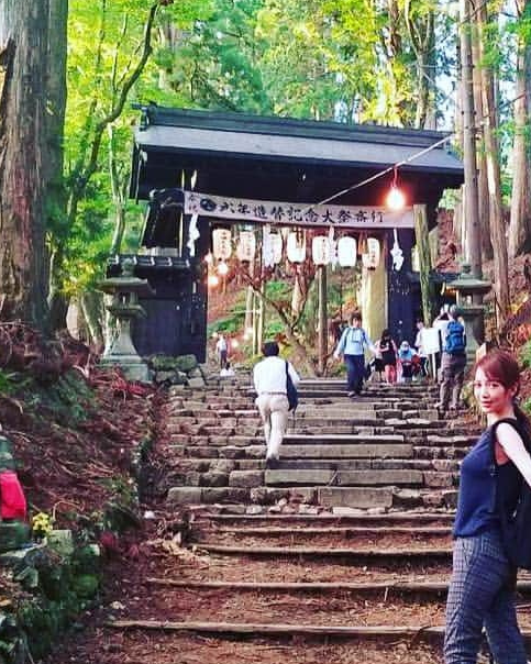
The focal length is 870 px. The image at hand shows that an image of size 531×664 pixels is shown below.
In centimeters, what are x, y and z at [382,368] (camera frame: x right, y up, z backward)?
(253, -78, -1847)

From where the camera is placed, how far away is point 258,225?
677 inches

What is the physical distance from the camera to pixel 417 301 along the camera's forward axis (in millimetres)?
19210

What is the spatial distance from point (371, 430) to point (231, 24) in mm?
20997

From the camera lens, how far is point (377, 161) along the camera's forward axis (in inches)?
695

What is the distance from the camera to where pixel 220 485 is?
965 cm

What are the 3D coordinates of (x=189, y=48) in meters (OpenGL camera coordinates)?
(-2.10, 8.05, -24.69)

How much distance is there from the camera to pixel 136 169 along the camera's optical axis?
18.4m

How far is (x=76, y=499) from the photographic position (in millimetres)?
7273

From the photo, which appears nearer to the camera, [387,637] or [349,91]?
[387,637]

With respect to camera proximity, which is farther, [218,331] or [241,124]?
[218,331]

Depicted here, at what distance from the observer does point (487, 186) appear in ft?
64.4

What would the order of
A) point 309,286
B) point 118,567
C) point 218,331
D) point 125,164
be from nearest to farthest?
1. point 118,567
2. point 125,164
3. point 309,286
4. point 218,331

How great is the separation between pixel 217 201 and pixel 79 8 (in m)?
5.34

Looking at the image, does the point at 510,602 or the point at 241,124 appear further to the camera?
the point at 241,124

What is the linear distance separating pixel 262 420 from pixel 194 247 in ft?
22.4

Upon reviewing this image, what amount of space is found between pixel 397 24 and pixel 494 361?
66.4 ft

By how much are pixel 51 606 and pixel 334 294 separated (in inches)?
1115

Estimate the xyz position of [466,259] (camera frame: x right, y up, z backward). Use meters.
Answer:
(3.61, 1.29, -15.14)

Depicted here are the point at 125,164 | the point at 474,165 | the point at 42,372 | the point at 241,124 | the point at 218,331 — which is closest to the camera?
the point at 42,372

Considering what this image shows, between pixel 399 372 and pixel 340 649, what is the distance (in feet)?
40.1

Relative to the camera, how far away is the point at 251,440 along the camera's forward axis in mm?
11141

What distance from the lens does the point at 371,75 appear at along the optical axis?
26.0m
